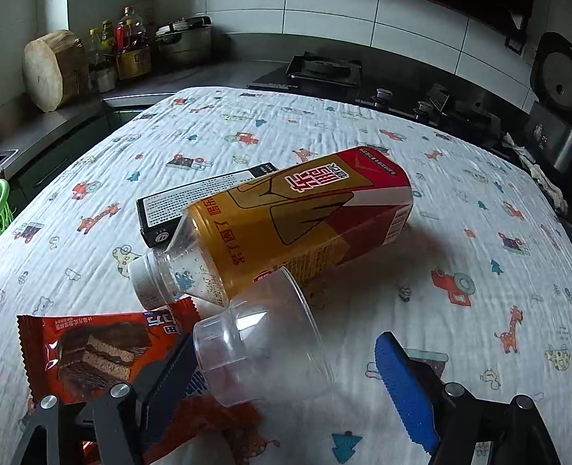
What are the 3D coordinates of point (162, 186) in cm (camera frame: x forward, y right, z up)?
(25.3, -12.3, 4.9)

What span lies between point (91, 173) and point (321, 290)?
31.1 centimetres

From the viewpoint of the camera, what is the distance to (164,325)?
125 millimetres

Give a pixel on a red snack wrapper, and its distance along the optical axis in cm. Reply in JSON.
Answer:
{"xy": [94, 352], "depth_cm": 9.4}

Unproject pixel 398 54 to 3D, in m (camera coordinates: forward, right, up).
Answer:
(0.782, 0.405, 0.662)

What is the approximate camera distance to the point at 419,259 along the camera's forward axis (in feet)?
0.670

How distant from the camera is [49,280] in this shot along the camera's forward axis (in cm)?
16.3

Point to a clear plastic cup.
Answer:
(267,335)

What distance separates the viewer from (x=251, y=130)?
357mm

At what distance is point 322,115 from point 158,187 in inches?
11.53

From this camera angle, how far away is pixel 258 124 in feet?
1.223

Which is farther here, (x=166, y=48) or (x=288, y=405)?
(x=166, y=48)

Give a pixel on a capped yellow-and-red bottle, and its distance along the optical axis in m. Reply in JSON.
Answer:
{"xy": [307, 224], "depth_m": 0.140}

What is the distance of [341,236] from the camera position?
0.151 meters

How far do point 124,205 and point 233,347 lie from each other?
207 millimetres

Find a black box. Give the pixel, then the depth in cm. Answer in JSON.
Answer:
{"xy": [178, 202], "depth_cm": 20.5}

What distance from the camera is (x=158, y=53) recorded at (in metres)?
0.759

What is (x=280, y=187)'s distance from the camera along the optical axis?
14.7 centimetres

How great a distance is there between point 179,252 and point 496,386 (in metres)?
0.226

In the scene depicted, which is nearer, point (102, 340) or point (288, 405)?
point (102, 340)

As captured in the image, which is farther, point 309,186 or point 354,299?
point 354,299

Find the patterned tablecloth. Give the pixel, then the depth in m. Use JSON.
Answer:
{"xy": [374, 139], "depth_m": 0.366}
